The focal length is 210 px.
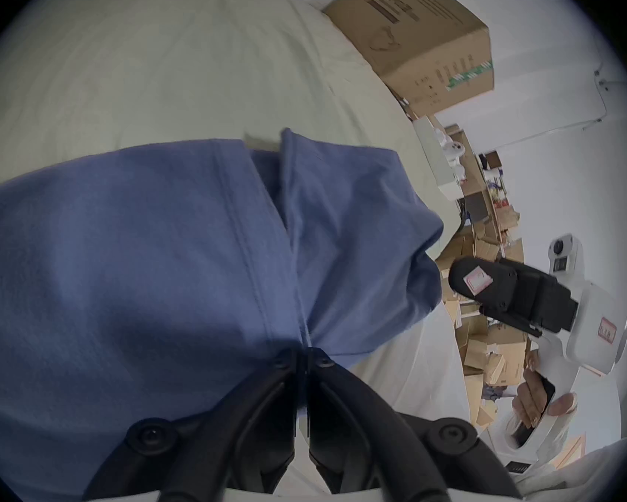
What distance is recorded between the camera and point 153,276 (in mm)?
70

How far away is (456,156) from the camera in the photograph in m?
0.606

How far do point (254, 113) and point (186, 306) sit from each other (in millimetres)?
148

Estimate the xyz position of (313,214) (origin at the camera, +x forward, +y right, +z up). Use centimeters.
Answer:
(12.7, 0.0, 2.2)

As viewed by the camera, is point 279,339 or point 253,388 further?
point 279,339

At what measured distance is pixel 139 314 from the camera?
0.064m

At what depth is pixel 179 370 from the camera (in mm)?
70

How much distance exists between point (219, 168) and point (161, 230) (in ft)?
0.131

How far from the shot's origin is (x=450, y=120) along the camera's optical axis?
6.174 feet

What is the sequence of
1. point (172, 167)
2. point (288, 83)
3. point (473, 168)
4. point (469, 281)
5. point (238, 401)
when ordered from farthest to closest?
point (473, 168) → point (288, 83) → point (469, 281) → point (172, 167) → point (238, 401)

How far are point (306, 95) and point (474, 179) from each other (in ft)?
5.676

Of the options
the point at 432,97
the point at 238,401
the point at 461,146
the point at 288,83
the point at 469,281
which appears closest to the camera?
the point at 238,401

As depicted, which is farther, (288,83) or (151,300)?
(288,83)

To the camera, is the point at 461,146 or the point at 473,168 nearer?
the point at 461,146

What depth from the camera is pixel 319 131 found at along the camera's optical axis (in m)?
0.191

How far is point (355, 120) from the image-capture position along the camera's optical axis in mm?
258

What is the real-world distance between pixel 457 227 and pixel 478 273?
73.4 centimetres

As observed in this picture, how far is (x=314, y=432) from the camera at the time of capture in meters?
0.077

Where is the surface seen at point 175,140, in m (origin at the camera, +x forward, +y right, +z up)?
(0.096, -0.080, 0.067)

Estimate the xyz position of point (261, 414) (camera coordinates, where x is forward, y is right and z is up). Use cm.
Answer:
(5.6, -1.7, -5.5)

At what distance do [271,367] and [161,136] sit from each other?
0.450ft

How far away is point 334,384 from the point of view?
6.9 cm

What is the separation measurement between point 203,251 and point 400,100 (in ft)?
3.225
